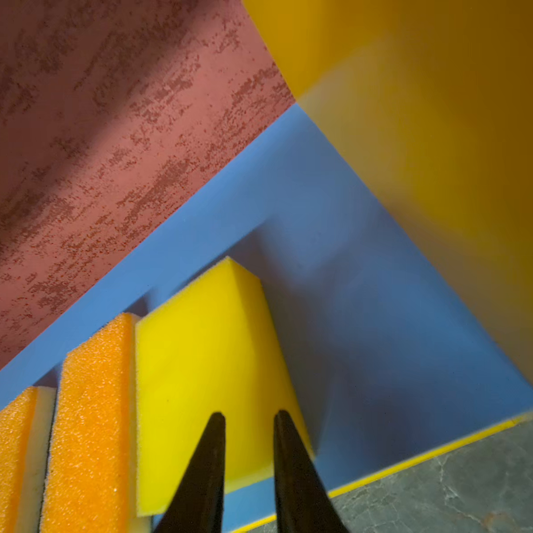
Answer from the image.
In the camera image, which one lacks the other on its right side: the orange sponge seen at (90, 415) or the yellow sponge seen at (192, 392)? Return JSON. Answer: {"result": "the yellow sponge"}
Is this statement false or true: the orange sponge seen at (90, 415) is not to the left of the yellow sponge seen at (192, 392)? Return JSON. Answer: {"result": "false"}
